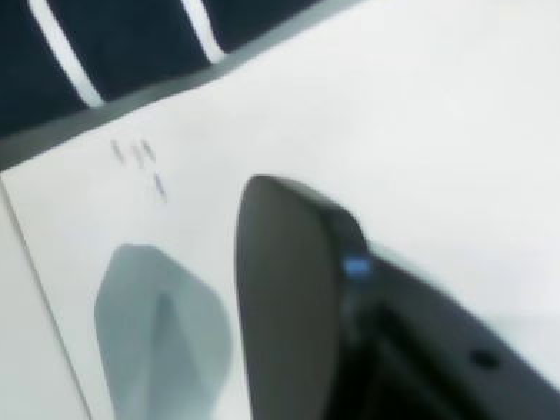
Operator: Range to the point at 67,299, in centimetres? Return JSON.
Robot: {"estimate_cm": 17.6}
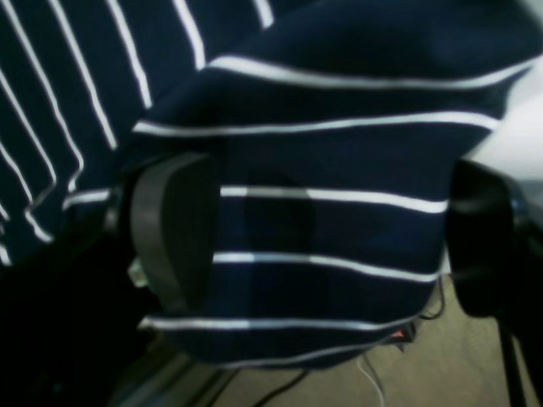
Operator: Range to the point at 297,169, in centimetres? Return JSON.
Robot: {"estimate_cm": 10.3}
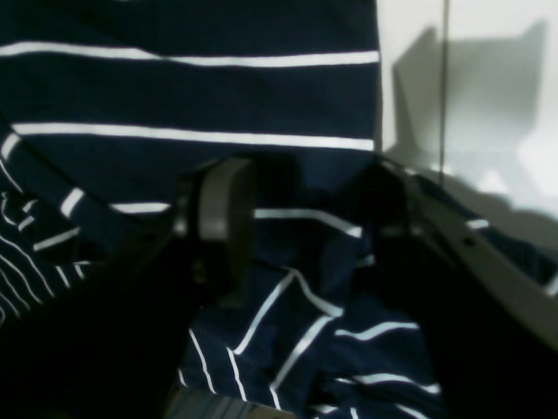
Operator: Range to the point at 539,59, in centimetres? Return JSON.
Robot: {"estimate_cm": 9.2}
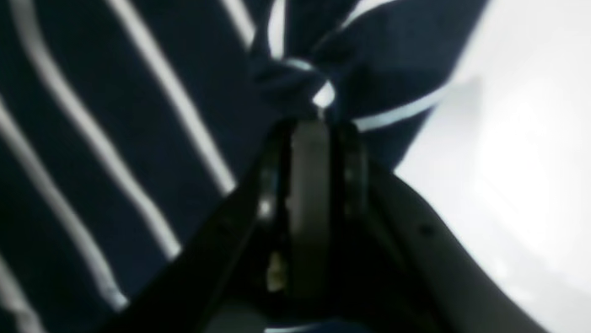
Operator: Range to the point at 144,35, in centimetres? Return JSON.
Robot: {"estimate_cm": 13.1}
